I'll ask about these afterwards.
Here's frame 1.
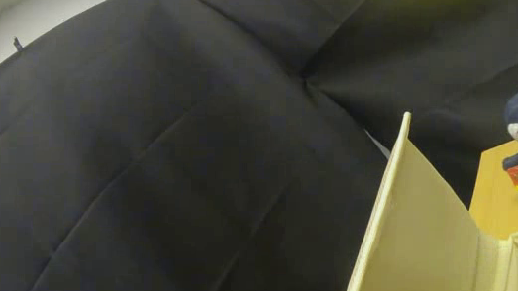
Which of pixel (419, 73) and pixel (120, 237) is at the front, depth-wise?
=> Pixel (120, 237) is closer.
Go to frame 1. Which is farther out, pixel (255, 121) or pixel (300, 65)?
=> It would be pixel (300, 65).
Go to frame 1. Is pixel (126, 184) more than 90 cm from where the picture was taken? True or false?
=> false
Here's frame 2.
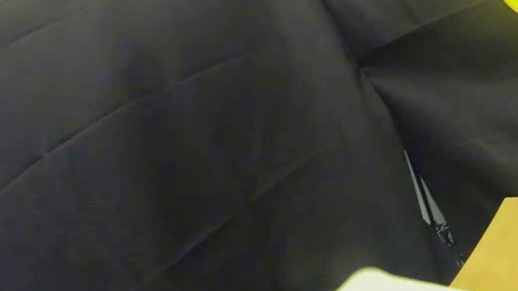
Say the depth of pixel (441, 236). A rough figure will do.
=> Around 95 cm.
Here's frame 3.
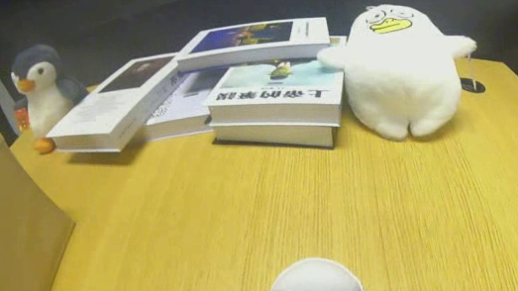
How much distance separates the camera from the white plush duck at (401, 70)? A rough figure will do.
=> 33 cm, roughly.
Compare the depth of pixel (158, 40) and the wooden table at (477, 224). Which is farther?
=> Pixel (158, 40) is the more distant one.
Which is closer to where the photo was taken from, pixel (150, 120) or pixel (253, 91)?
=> Going with pixel (253, 91).
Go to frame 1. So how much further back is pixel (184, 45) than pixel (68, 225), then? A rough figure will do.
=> The gap is 31 cm.
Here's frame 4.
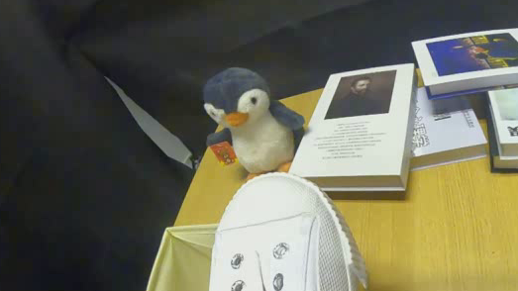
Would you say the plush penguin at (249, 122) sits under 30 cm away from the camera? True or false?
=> false
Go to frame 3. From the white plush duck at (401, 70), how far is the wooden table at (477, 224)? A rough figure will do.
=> Around 21 cm.
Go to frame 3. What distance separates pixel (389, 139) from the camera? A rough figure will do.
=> Its depth is about 39 cm.
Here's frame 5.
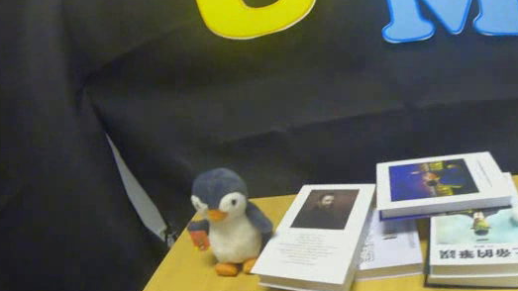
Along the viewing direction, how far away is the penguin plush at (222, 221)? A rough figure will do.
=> Maybe 57 cm.
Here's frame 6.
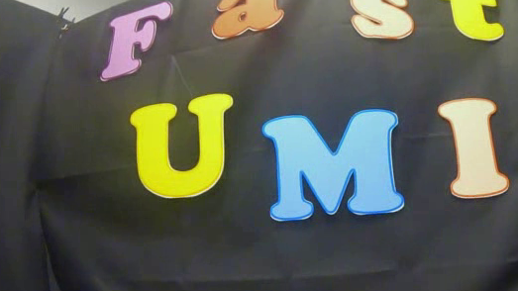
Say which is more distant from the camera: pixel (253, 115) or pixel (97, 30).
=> It's pixel (97, 30).
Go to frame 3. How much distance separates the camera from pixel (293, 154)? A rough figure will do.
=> Somewhere near 39 cm.
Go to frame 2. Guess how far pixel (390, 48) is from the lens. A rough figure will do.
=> Close to 87 cm.
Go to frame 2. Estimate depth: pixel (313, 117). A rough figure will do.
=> Depth: 83 cm.
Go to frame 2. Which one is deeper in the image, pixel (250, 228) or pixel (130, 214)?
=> Farther: pixel (250, 228)
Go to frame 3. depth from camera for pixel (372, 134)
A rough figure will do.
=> I'd estimate 40 cm.
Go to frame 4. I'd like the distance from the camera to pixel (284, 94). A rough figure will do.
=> That's 88 cm.
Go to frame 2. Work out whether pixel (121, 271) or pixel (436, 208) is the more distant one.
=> Pixel (436, 208) is further away.
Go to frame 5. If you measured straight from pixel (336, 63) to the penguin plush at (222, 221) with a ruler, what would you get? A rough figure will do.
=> That's roughly 47 cm.
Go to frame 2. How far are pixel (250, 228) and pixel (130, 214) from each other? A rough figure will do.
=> My estimate is 27 cm.
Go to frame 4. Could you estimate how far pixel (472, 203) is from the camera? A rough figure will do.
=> Around 34 cm.
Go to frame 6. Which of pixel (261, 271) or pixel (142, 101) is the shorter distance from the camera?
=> It's pixel (261, 271).
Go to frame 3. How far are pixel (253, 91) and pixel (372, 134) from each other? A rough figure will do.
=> ~16 cm
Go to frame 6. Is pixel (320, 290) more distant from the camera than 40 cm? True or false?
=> true
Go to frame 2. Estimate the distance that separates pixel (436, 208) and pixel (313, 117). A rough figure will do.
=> It's about 60 cm.
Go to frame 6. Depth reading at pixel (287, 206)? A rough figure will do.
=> It's 86 cm away.
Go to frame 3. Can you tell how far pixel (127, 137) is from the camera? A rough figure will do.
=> I'd estimate 44 cm.
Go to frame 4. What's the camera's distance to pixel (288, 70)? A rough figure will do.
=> It's 82 cm away.
